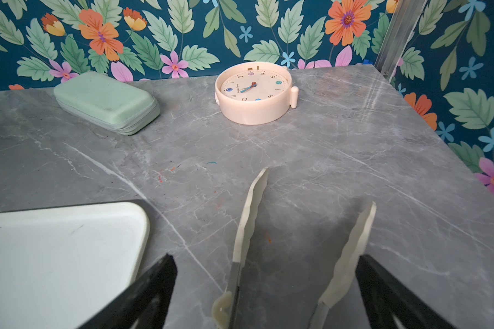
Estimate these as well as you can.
Prompt: With pixel columns counted from the left edge, is the white tray at (65, 255)'s column minus the centre column positive or negative?
Response: Negative

Prompt: If each half of the frame held a separate inventory, which half's inventory, left or right, would contain the pale green container at (118, 106)?
Response: Left

